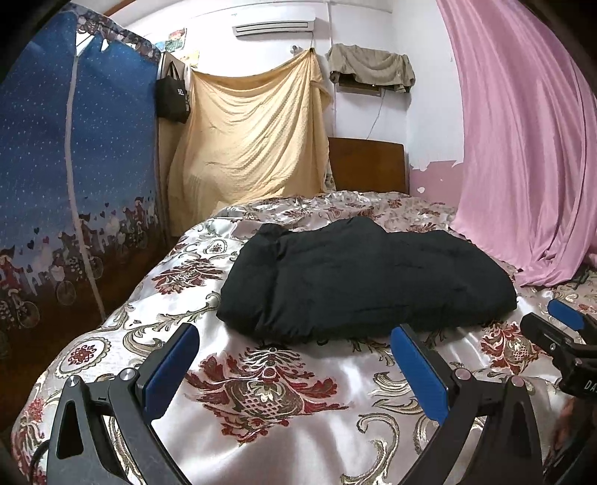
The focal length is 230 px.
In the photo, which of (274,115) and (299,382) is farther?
(274,115)

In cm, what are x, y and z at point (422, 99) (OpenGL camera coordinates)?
(107.2, 135.3, -135.6)

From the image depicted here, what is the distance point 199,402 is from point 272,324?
14.7 cm

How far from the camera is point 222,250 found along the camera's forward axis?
23.04 inches

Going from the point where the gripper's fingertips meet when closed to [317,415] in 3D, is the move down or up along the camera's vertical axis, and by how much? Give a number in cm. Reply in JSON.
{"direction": "down", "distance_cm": 8.4}

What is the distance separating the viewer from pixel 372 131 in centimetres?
175.1

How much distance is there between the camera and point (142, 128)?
877mm

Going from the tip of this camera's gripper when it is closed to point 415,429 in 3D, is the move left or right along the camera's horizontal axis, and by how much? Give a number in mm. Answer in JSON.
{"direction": "right", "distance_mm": 83}

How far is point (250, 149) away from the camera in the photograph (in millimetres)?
1436

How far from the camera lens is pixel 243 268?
338 millimetres

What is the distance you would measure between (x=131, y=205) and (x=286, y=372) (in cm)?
107.8

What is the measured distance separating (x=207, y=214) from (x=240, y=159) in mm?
429

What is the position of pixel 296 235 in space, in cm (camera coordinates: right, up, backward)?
(0.3, 4.7, -43.1)

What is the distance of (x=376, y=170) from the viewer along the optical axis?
182.0 cm

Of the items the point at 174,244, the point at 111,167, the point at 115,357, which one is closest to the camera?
the point at 115,357

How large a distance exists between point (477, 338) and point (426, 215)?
93.8cm

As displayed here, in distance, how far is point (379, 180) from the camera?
1.844 meters

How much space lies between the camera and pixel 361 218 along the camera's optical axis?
0.465 meters

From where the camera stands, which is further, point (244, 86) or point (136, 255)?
point (244, 86)

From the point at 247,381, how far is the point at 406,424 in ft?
0.511

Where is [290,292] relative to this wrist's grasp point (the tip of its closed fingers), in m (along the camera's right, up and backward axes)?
(-0.007, -0.009, -0.186)

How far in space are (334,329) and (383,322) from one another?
2.58 inches

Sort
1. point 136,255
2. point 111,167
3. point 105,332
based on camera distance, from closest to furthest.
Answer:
1. point 105,332
2. point 111,167
3. point 136,255

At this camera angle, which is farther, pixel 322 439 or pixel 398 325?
pixel 398 325

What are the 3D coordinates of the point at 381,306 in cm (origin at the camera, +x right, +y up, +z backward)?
(11.0, -5.8, -27.6)

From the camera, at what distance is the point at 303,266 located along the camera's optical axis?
13.94 inches

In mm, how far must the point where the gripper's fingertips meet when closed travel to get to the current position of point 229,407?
104
